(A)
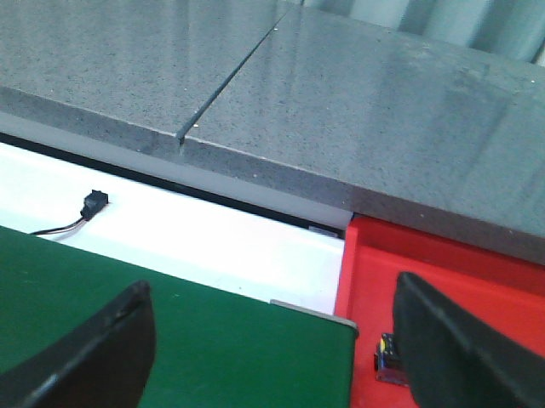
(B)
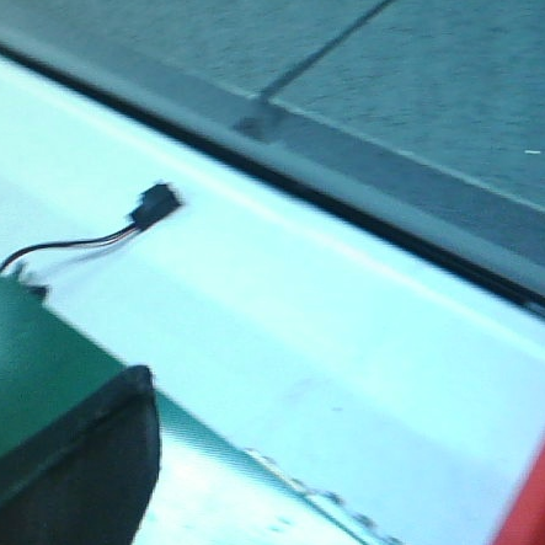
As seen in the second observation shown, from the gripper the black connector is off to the left.
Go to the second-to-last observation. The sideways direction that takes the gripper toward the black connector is left.
